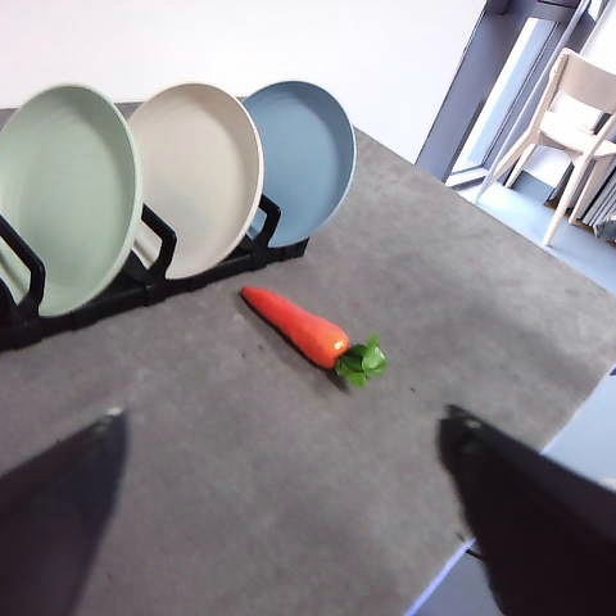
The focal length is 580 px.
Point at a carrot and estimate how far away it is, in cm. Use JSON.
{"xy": [321, 340], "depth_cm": 56.5}
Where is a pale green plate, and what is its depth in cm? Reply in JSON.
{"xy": [62, 173], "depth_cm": 53.3}
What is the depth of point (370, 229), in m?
0.85
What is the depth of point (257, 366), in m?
0.56
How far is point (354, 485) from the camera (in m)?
0.49
